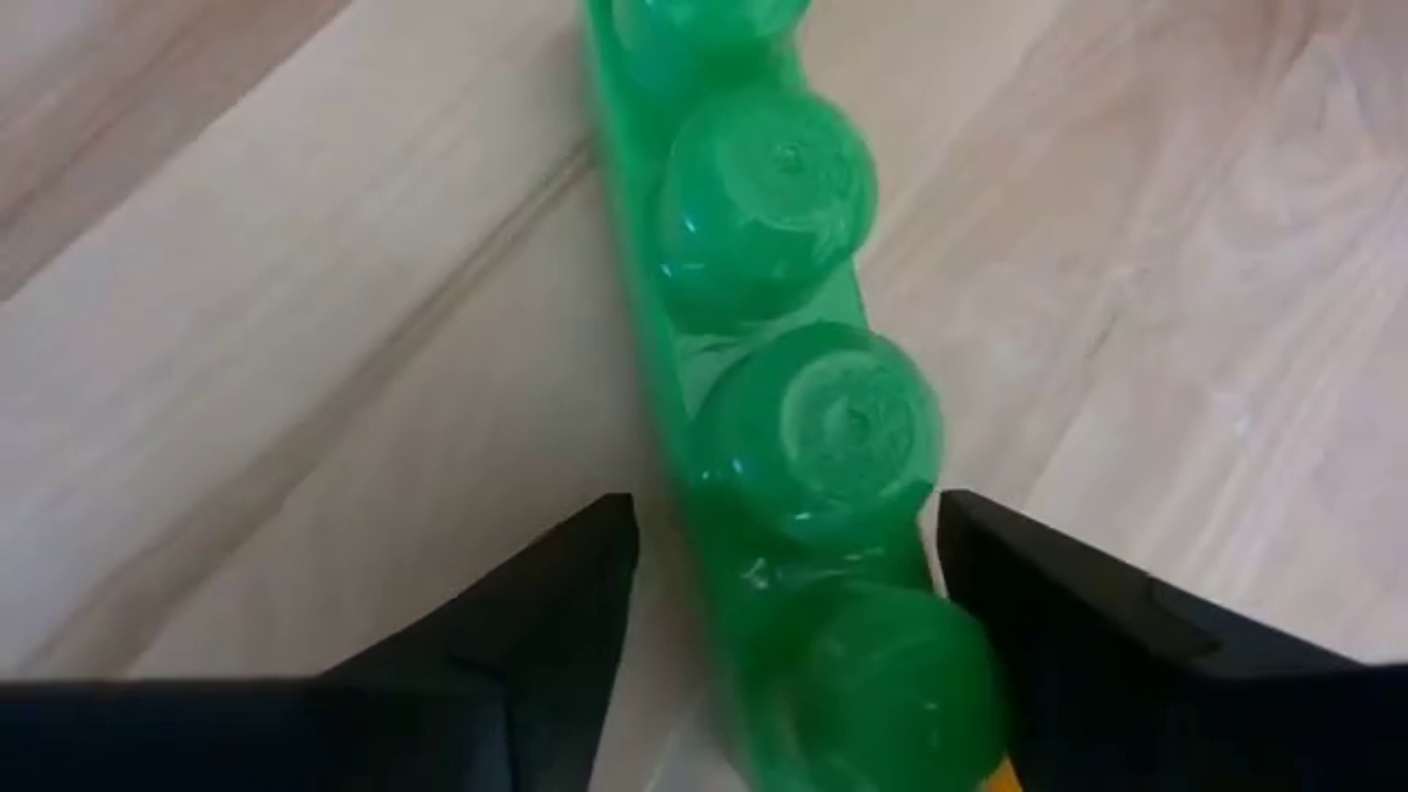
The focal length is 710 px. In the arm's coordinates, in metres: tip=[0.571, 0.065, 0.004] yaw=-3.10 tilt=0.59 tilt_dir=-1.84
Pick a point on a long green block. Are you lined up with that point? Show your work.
Long green block: pixel (768, 377)
Going straight down, the gripper lands at: (777, 523)
Gap right in the image ≈ -0.010 m
Gap up in the image ≈ 0.014 m
Image right, in the arm's axes = (cos(yaw), sin(yaw)) = (cos(-3.10), sin(-3.10)) = (-0.999, -0.042)
Image up, in the arm's axes = (-sin(yaw), cos(yaw)) = (0.042, -0.999)
Move = gap right · image right + gap up · image up = -0.010 · (-0.999, -0.042) + 0.014 · (0.042, -0.999) = (0.011, -0.014) m
New position = tip + move = (0.571, 0.065) + (0.011, -0.014) = (0.582, 0.051) m
Distance to move = √(0.011² + (-0.014)²) = 0.018 m
Lined up (within 0.02 m)? 0.018 < 0.02, so yes
